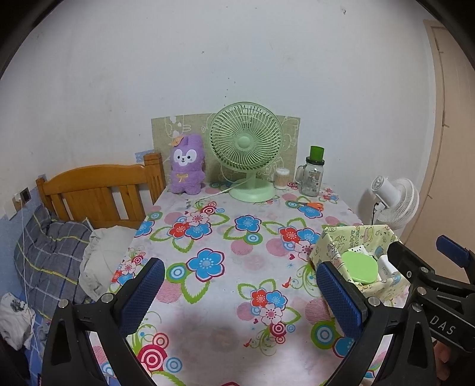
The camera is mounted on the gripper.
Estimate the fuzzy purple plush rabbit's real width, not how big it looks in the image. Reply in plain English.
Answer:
Approximately 12.2 cm.
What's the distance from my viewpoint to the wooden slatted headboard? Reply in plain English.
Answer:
About 69.2 cm from the camera.
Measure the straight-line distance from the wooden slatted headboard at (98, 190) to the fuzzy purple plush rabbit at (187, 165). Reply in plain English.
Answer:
It's about 51.0 cm.
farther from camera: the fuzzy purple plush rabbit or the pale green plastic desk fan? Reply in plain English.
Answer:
Looks like the fuzzy purple plush rabbit.
